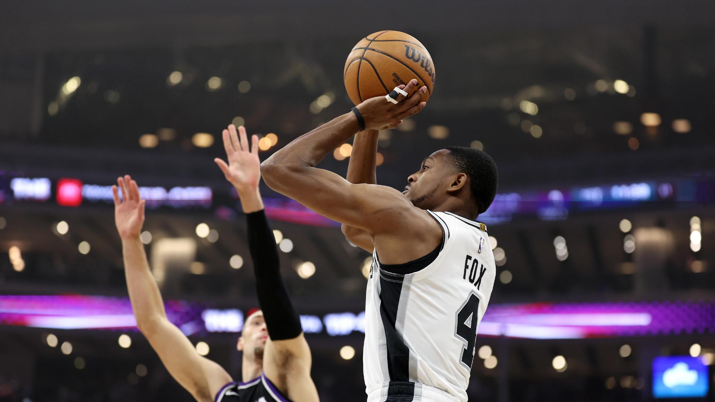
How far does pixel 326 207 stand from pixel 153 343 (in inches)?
85.2

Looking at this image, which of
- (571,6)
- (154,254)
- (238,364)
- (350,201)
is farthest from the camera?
(154,254)

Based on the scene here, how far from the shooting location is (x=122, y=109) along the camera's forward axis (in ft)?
89.4

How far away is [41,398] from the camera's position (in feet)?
76.2

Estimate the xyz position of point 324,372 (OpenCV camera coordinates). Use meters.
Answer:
(-1.10, 5.74, 25.41)

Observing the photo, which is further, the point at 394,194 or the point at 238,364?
the point at 238,364

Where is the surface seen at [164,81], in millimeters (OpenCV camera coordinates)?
(-6894, -4283, 27219)

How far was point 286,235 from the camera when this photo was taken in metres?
26.0

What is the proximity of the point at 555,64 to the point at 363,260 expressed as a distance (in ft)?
31.2

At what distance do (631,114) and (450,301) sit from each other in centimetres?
2394

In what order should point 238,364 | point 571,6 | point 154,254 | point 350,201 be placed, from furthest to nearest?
point 154,254 → point 238,364 → point 571,6 → point 350,201

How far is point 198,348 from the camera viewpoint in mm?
24781

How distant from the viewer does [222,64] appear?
89.8ft

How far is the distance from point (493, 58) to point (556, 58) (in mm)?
2184

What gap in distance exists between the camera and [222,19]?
63.6ft

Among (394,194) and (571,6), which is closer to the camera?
(394,194)

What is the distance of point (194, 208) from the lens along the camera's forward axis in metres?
24.2

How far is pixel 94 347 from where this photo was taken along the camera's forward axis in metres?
26.2

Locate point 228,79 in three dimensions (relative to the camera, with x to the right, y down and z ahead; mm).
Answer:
(-4656, -4375, 27375)

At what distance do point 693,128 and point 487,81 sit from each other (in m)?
7.49

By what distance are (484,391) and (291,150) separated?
20985mm

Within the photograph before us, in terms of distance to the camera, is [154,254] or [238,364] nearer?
[238,364]

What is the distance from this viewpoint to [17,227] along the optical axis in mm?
25359
